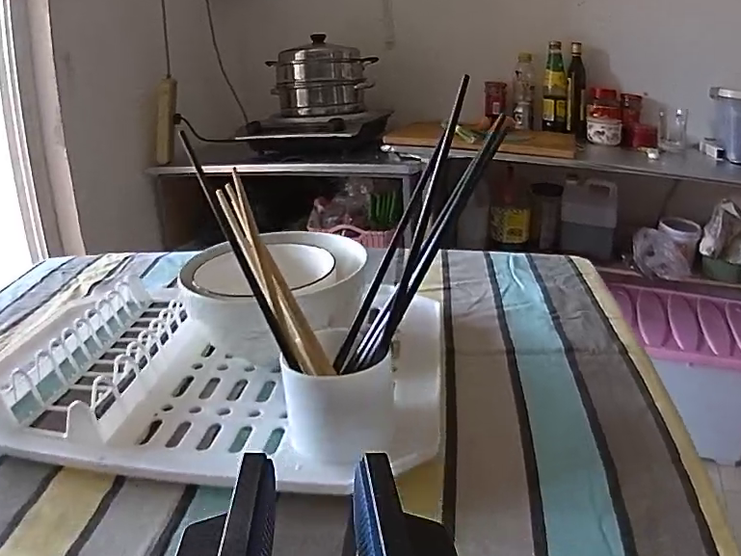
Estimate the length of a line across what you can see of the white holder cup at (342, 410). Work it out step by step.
Actual size ≈ 6.4 cm
Endpoints: (287, 414), (394, 408)
Size in pixels = √((394 − 287)² + (414 − 408)²) = 107 px
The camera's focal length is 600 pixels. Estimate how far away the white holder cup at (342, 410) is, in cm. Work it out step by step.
Depth = focal length × actual size / size in pixels = 600 × 6.4 / 107 = 35.9 cm
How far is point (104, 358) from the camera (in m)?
0.512
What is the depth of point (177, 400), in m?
0.442
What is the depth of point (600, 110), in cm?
138.0
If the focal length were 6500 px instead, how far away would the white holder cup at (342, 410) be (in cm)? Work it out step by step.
Depth = focal length × actual size / size in pixels = 6500 × 6.4 / 107 = 388.8 cm
